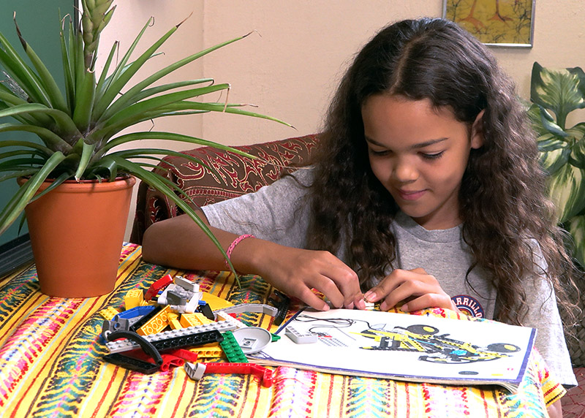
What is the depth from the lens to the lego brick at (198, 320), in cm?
74.0
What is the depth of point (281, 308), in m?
0.867
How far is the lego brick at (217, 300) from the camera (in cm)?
83.0
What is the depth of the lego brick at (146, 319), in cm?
72.8
